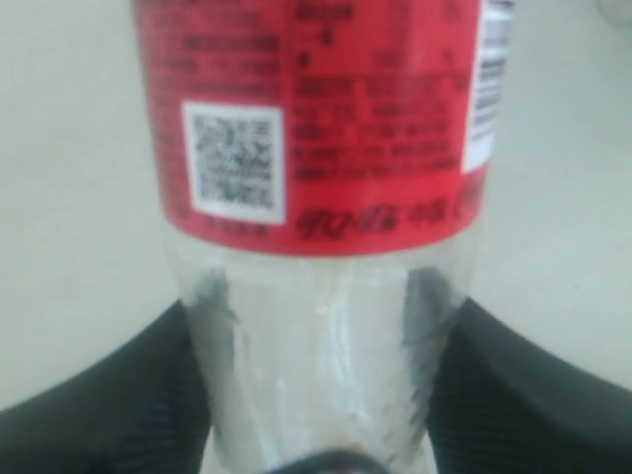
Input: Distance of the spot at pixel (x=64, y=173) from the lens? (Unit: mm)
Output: That's 328 mm.
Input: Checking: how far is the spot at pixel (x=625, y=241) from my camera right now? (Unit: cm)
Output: Depth: 28.9 cm.
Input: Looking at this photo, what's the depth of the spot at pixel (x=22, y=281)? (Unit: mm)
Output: About 318 mm from the camera.
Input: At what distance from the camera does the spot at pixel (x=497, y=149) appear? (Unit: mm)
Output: 305 mm from the camera.
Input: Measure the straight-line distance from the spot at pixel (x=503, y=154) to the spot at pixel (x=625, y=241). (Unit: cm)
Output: Around 8.6 cm.
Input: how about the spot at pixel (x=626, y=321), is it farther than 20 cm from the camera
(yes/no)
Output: yes
